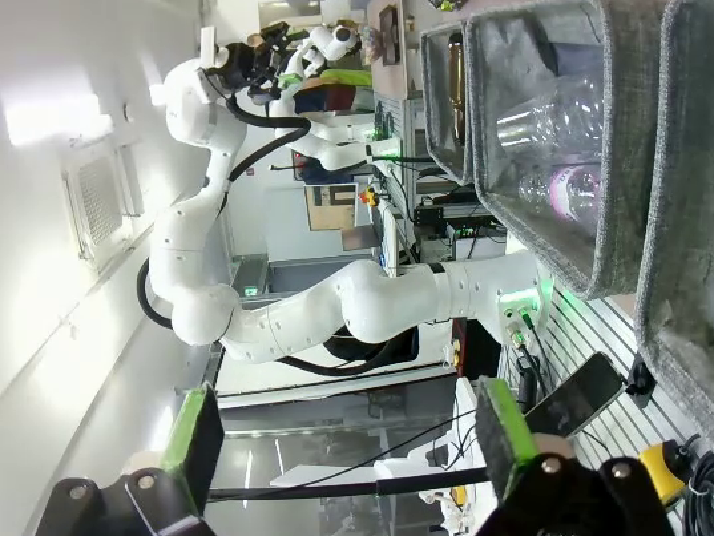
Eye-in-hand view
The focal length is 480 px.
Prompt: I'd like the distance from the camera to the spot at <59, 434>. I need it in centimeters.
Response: 196.4 cm

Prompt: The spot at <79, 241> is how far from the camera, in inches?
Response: 93.6 in

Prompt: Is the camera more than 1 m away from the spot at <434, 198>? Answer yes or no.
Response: Yes

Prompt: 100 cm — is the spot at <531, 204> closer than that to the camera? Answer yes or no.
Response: Yes

